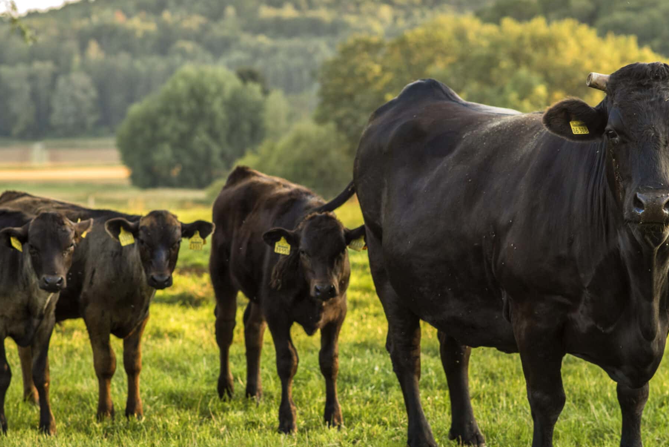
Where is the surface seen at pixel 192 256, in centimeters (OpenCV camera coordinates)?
(-286, 67, 1744)

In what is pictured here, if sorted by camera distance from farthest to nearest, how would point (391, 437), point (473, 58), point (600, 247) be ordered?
point (473, 58) > point (391, 437) > point (600, 247)

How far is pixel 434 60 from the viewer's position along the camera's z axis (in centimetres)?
6373

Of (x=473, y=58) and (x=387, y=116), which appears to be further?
(x=473, y=58)

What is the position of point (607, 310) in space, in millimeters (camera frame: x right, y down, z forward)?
(1544, 491, 4855)

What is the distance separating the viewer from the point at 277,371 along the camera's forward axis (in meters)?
8.20

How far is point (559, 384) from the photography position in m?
5.30

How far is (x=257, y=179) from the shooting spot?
949 centimetres

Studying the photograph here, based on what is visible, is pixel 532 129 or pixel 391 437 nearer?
pixel 532 129

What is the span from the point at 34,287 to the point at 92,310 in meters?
0.64

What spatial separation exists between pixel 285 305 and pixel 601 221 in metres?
3.61

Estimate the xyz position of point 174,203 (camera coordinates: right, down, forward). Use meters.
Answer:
(-10.68, -1.31, 57.87)

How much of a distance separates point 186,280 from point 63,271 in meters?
7.14

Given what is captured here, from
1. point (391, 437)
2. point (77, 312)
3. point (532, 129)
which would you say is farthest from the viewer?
point (77, 312)

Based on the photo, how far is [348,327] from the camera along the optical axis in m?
11.1

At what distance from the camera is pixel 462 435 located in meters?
6.70

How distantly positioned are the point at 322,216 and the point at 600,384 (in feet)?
10.0

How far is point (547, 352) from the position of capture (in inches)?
203

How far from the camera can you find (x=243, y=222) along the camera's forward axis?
8883 millimetres

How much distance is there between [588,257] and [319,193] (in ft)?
188

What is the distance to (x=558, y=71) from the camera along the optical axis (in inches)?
2377

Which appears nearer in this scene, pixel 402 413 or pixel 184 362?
pixel 402 413

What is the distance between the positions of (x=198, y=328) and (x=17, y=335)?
3610 mm
